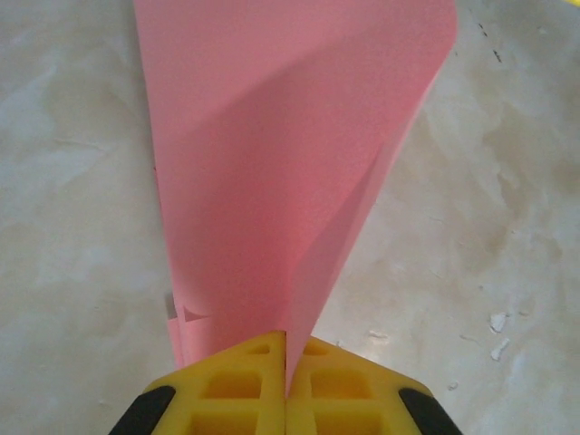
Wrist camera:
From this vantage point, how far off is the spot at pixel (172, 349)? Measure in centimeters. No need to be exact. 10 centimeters.
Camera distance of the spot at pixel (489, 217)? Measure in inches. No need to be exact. I'd say 6 inches.
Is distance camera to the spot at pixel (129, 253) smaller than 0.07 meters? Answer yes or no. no
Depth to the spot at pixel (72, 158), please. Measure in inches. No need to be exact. I'd say 4 inches.
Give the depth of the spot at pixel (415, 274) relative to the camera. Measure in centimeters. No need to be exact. About 13 centimeters from the camera.
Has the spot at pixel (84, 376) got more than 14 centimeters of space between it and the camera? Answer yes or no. no
